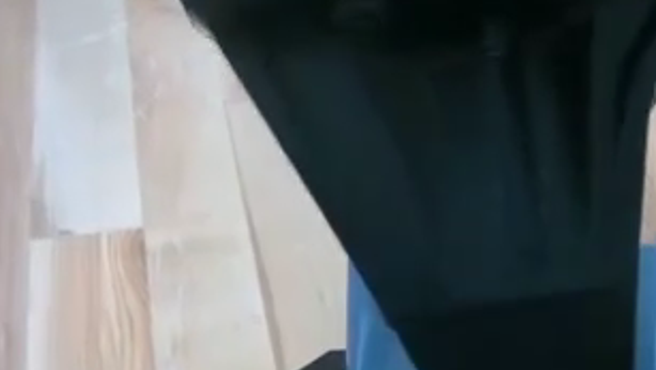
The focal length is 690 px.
Question: Range to pixel (178, 9) (centimeters)?
Answer: ~42.6 centimetres

Question: How far is pixel (340, 274) away from pixel (165, 163) (centimeters)?
Answer: ~10.1 centimetres

Question: Which is further into the scene, pixel (618, 358) or pixel (20, 174)?
Answer: Pixel (20, 174)

Question: How far does pixel (400, 73) lie from the point of view of this shot (centimeters)?
Answer: ~7.1 centimetres

Question: If I'm looking through this camera, how far away is pixel (340, 274) (centimeters)?
Answer: ~30.4 centimetres

Question: Let me know the depth of pixel (122, 227). (in centimeters)
Answer: ~31.7 centimetres

